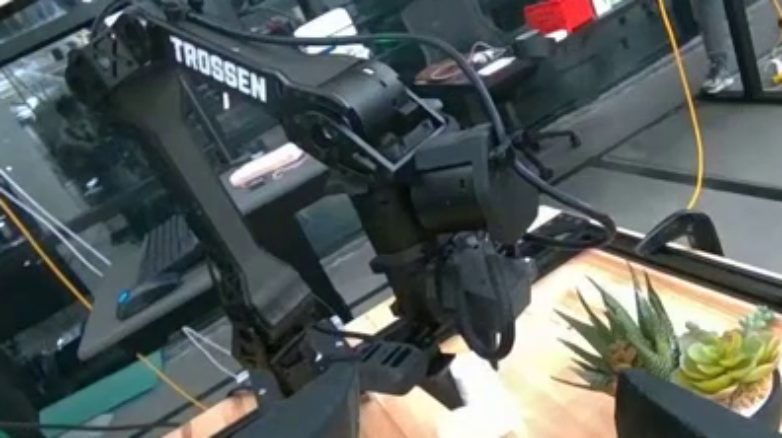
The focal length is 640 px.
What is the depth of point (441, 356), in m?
0.485
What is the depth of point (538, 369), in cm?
60.3
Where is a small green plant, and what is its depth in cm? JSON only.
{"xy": [729, 360], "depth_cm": 39.5}
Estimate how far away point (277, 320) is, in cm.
61.9
